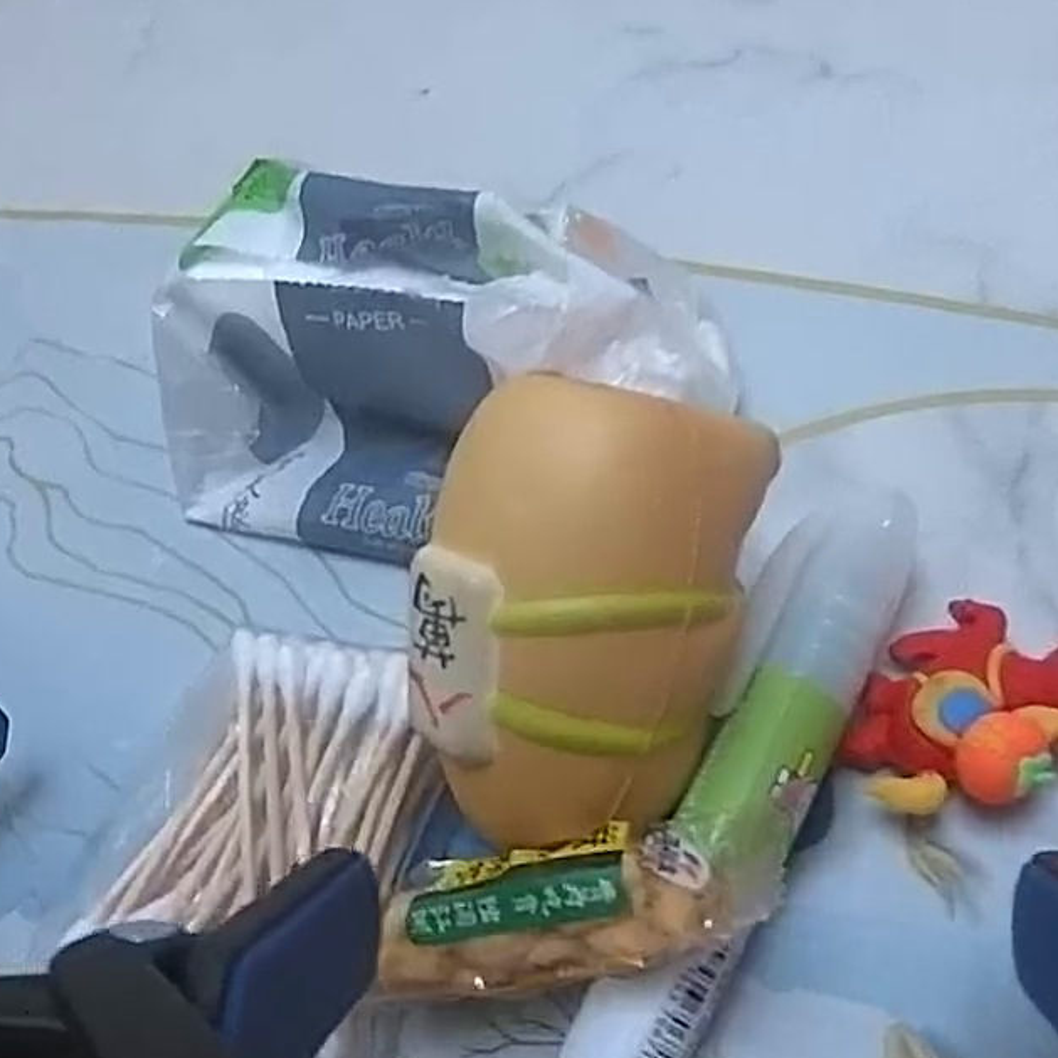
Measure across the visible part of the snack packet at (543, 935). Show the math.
True size ≈ 2.0 cm
Edge pixels: (526, 850), (555, 989)
Apparent size = sqrt((555 - 526)^2 + (989 - 850)^2) = 142 px
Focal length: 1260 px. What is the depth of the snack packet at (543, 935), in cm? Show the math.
Depth = focal length * true size / apparent size = 1260 * 2.0 / 142 = 17.7 cm
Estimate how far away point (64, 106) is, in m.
0.36
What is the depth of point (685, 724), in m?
0.18
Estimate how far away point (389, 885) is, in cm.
18.9
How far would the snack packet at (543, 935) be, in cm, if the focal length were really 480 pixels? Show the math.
Depth = focal length * true size / apparent size = 480 * 2.0 / 142 = 6.8 cm
